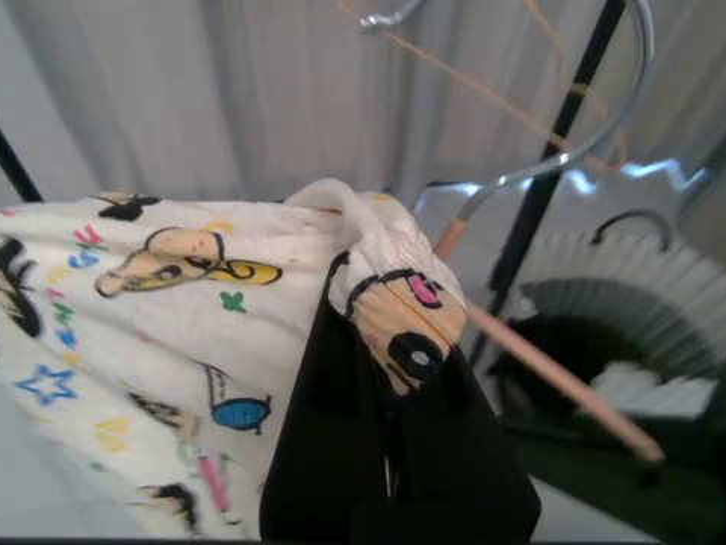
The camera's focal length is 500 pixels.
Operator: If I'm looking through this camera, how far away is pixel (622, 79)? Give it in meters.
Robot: approximately 1.512 m
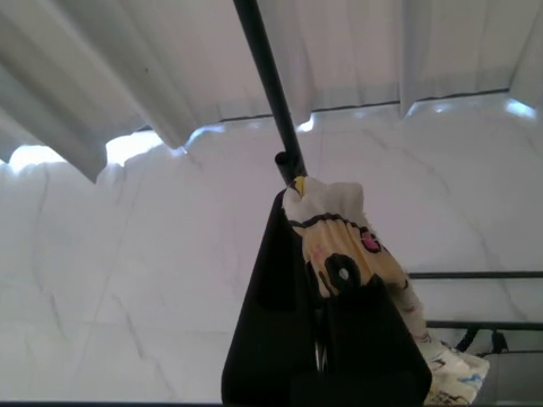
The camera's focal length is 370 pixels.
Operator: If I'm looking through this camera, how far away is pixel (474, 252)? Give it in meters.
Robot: approximately 1.102 m
